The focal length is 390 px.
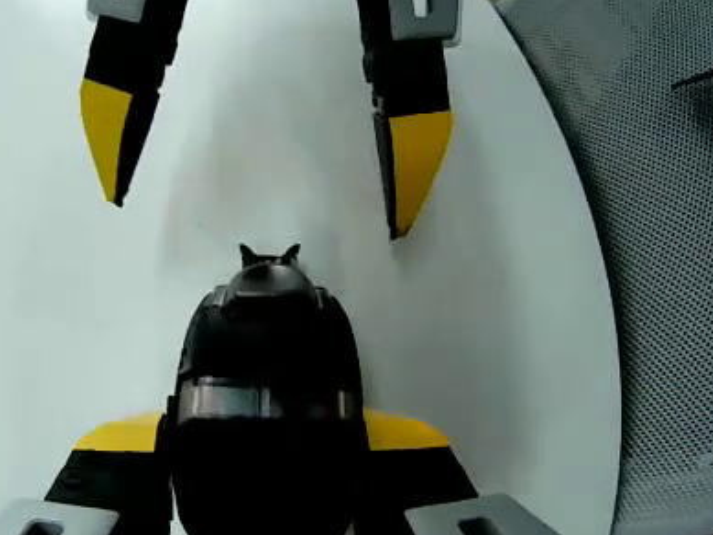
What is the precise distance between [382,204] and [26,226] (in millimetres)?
188

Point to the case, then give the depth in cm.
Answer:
(266, 394), 7.5 cm

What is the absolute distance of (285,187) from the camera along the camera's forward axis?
7.21 inches

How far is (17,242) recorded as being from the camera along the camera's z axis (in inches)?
5.67

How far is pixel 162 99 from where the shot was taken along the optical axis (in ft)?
0.613

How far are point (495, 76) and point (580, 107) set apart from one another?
2.93 inches

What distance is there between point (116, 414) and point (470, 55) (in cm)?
30.7

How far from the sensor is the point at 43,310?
0.456ft

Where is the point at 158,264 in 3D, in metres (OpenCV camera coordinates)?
(-0.089, 0.000, 0.159)

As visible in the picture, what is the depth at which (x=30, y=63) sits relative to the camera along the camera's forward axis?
0.584ft

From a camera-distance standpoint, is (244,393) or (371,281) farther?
(371,281)

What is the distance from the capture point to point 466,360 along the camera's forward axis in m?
0.175

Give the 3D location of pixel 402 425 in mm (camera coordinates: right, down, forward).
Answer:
(14, 43, 101)

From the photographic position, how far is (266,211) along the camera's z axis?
17.8 cm

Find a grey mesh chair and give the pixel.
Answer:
(686, 222)

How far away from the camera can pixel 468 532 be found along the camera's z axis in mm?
56

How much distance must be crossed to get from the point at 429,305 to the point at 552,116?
0.178m

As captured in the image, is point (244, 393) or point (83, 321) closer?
point (244, 393)

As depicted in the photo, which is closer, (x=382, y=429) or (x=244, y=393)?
(x=244, y=393)
